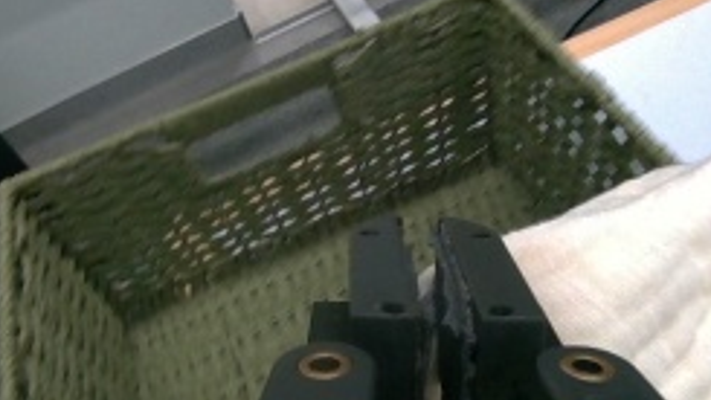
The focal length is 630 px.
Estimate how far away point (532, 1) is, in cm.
153.7
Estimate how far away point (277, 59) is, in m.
1.589
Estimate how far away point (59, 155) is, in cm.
154.8
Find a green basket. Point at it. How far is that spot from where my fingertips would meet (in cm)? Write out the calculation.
Where the fingertips would meet: at (405, 259), depth ≈ 10.8 cm
Green basket: at (175, 233), depth ≈ 35.8 cm
Forward = object depth − fingertip depth = 35.8 − 10.8 = 25.0 cm
Right of the fingertips ≈ -12.0 cm
Down from the fingertips ≈ -2.6 cm
Straight-line distance = √(forward² + right² + down²) = √(25.0² + (-12.0)² + (-2.6)²) = 27.9 cm
